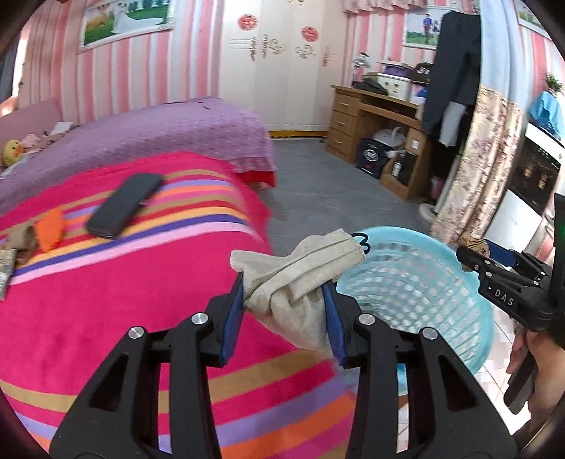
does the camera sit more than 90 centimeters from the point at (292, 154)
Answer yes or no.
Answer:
yes
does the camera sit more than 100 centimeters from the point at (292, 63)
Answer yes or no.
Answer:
yes
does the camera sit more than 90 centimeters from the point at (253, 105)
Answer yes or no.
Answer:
yes
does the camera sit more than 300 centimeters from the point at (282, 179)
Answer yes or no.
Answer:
no
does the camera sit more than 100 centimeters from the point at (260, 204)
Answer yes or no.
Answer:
no
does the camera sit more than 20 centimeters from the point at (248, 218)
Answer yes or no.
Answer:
yes
